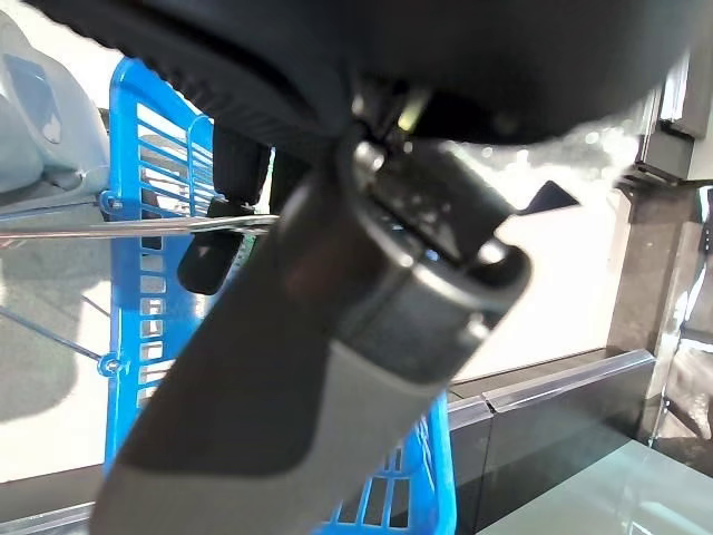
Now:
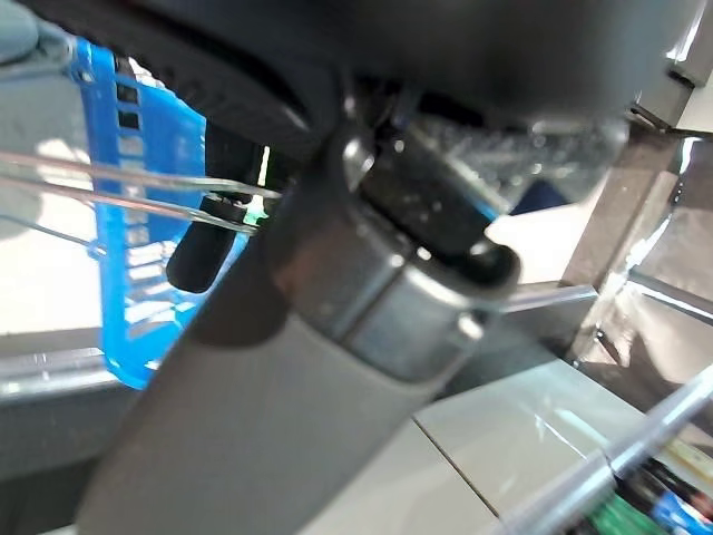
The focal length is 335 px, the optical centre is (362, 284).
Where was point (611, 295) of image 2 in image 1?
[668, 357]
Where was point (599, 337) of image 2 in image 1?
[668, 406]
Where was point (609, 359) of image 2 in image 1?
[687, 432]
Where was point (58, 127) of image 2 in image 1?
[79, 253]
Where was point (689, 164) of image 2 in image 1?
[709, 211]
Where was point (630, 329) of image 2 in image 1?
[700, 393]
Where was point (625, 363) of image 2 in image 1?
[706, 435]
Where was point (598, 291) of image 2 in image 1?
[654, 354]
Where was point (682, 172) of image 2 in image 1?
[704, 220]
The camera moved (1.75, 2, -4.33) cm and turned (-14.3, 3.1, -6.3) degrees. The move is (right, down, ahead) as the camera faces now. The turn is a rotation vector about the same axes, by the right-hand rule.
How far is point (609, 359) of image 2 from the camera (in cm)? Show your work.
Same point in image 1: (687, 432)
Lens distortion: small
With the camera's turn undone = (687, 432) rotated by (14.3, -3.1, 6.3) degrees = (618, 365)
Disparity in x = 618 - 609 = 9 px, too small to triangulate
Depth by eye ≈ 136.0 cm
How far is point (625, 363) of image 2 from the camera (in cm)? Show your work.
Same point in image 1: (706, 435)
Lens distortion: small
With the camera's turn undone = (706, 435) rotated by (14.3, -3.1, 6.3) degrees = (633, 369)
Disparity in x = 633 - 625 = 8 px, too small to triangulate
Depth by eye ≈ 131.5 cm
